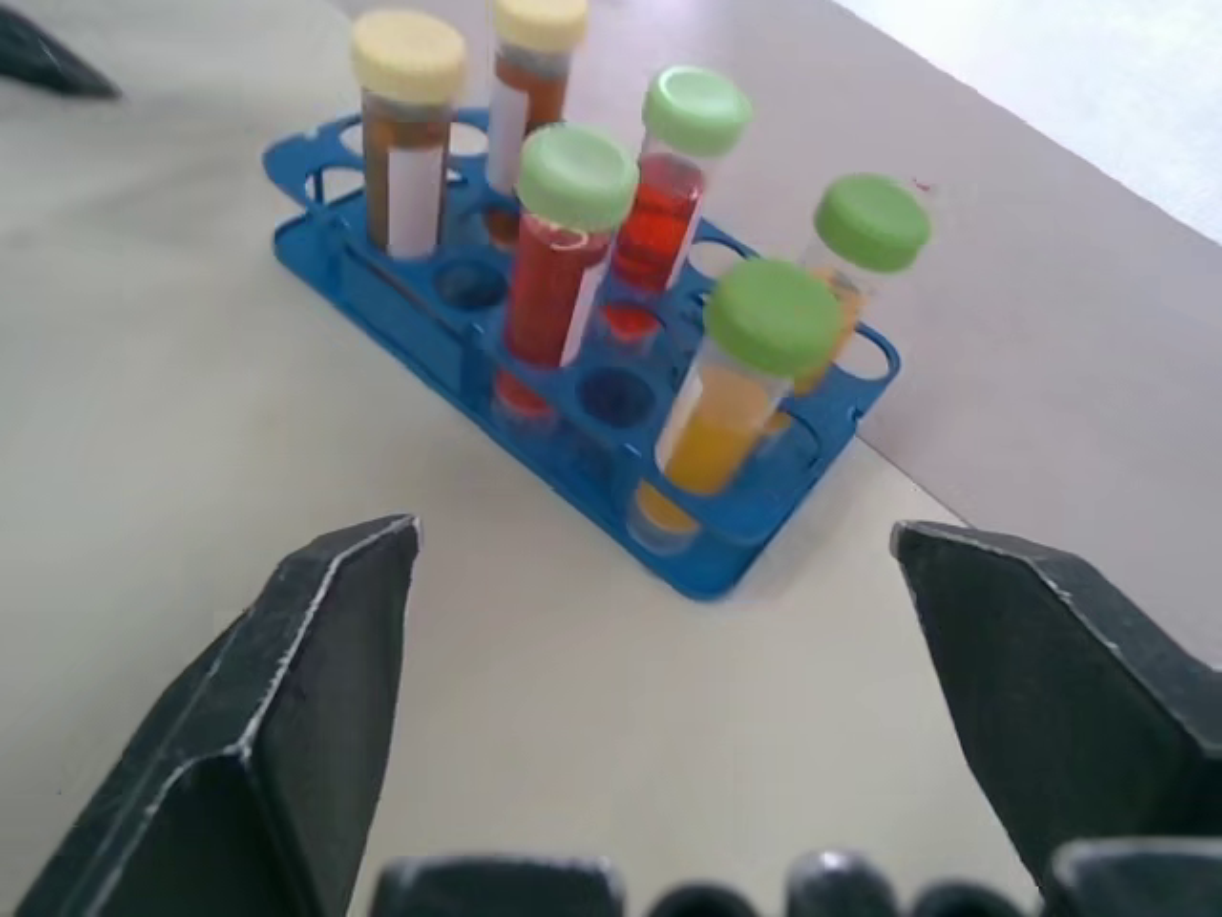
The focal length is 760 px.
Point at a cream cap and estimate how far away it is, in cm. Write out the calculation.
Position in the image: (409, 56)
Opposite edges: (352, 57), (464, 57)
Span in the image = 464 − 352 = 112 px
Physical span ≈ 3.4 cm
Distance = focal length × physical span ÷ span in the image = 760 × 3.4 ÷ 112 = 23.1 cm
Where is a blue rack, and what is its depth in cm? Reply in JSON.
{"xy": [434, 310], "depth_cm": 27.0}
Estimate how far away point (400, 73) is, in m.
0.224
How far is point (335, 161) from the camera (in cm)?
29.6
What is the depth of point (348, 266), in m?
0.293
